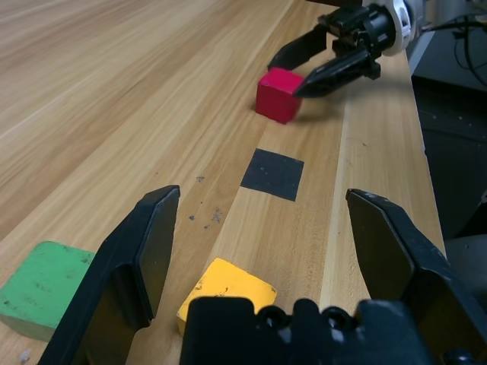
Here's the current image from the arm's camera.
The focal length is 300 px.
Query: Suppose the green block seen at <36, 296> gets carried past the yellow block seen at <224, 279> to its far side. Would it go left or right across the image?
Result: right
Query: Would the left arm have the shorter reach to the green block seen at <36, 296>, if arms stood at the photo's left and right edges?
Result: yes
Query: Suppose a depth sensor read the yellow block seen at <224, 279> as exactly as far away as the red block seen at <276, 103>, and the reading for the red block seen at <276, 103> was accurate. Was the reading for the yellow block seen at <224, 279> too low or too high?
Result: too high
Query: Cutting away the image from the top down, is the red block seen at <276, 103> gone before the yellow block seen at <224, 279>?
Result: yes
